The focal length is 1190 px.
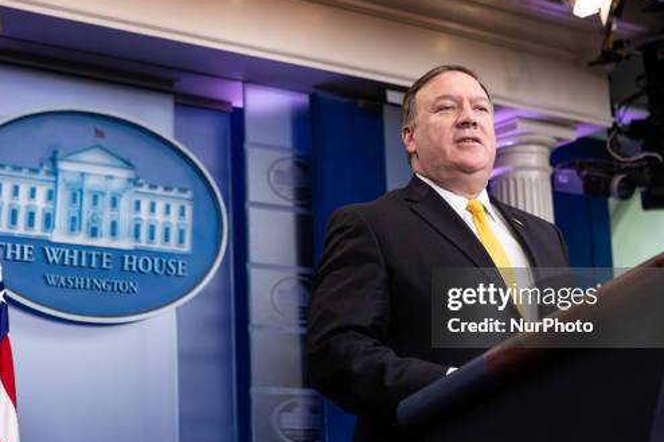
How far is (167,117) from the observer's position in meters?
4.69

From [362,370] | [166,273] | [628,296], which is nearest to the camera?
[628,296]

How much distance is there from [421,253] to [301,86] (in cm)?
314

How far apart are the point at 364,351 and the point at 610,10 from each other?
3817mm

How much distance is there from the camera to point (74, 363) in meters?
4.24

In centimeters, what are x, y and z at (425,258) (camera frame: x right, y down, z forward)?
(15, 6, 188)

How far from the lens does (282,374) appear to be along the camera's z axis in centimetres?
464

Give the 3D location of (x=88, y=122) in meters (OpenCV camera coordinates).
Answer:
(-0.90, -0.36, 4.44)

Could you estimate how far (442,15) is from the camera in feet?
16.5

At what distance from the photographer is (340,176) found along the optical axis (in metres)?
4.89

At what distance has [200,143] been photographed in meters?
4.86

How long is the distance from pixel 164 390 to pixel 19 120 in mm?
1111

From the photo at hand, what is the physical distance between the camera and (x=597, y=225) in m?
6.09

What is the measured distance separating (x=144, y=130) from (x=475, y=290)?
3.17 m

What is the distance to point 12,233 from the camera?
4158mm

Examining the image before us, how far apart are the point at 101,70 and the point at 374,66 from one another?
1.09 m

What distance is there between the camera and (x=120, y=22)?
4.24 m

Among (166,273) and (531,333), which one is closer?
(531,333)

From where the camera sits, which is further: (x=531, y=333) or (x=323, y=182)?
(x=323, y=182)

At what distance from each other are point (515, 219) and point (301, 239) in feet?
9.25

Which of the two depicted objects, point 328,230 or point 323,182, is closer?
point 328,230

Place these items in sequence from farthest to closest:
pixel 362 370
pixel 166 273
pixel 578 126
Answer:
pixel 578 126 → pixel 166 273 → pixel 362 370

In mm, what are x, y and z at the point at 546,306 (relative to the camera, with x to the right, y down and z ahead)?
(292, 117, 1623)
